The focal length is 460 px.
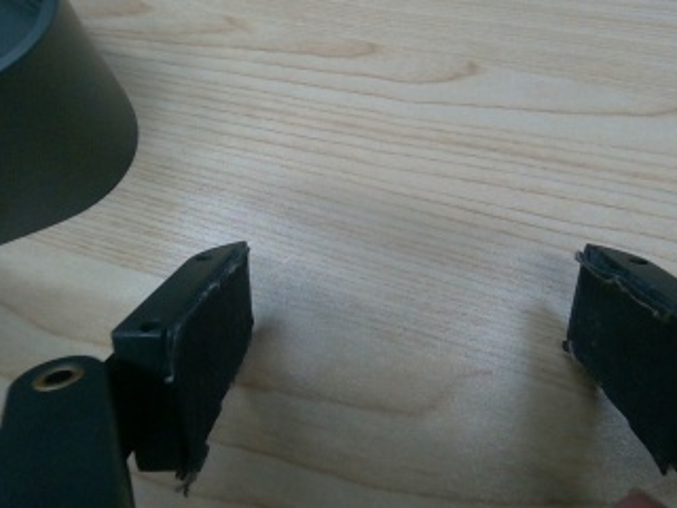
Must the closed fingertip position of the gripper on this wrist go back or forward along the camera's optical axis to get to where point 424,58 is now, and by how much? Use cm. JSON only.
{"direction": "forward", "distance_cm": 3.5}

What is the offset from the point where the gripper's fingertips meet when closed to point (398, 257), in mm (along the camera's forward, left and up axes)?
(2, 0, 8)

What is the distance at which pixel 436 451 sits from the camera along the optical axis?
0.302 ft

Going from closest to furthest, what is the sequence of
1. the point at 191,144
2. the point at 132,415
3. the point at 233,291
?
the point at 132,415
the point at 233,291
the point at 191,144

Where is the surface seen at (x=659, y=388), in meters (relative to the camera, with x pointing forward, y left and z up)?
(0.065, -0.047, -0.020)

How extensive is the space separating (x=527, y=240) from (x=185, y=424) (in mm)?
89

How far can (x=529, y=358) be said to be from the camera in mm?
100

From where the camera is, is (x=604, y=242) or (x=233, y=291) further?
(x=604, y=242)

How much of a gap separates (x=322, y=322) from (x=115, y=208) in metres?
0.064

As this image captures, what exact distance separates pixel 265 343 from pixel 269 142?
0.194ft

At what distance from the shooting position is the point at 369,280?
0.363ft

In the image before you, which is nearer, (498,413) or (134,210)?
(498,413)

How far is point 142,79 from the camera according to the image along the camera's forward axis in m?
0.147

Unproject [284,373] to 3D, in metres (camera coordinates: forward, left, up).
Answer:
(0.101, 0.012, -0.026)

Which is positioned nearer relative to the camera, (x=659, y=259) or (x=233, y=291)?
(x=233, y=291)

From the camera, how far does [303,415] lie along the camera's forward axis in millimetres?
97

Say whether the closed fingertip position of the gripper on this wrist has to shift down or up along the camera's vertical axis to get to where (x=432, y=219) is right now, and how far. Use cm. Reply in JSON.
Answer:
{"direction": "up", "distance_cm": 1.8}

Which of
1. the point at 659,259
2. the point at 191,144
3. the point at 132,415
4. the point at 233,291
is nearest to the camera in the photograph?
the point at 132,415

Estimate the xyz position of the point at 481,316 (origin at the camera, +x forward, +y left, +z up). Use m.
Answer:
(0.105, -0.033, -0.015)

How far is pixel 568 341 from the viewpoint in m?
0.100

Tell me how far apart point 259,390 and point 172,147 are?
75 millimetres

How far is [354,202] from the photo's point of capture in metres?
0.122

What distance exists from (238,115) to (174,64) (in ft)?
0.105

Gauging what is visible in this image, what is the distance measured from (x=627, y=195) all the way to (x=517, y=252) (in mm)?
37

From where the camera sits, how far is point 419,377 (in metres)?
0.099

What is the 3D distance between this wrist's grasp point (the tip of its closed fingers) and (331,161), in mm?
42

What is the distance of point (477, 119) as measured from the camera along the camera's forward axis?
0.133 metres
